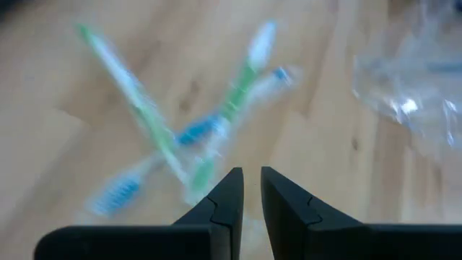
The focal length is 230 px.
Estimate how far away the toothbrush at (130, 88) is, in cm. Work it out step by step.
Physical size ≈ 12.4 cm
Edge pixels: (94, 33), (187, 177)
Apparent size = √((187 − 94)² + (177 − 33)²) = 171 px
Distance from the camera = focal length × physical size ÷ apparent size = 230 × 12.4 ÷ 171 = 16.7 cm
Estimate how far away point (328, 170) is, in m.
0.200
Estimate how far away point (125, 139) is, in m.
0.163
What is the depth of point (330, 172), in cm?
19.9
